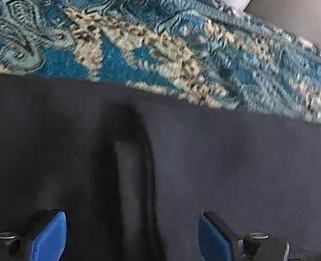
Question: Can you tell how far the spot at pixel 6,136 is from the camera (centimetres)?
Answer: 16.1 cm, roughly.

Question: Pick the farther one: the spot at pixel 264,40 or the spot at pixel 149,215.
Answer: I'd go with the spot at pixel 264,40.

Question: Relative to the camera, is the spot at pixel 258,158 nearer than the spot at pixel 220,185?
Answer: nope

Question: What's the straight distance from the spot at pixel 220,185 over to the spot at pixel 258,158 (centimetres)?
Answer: I get 4.8 cm.

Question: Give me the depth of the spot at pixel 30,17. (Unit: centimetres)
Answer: Maybe 25.4 cm.

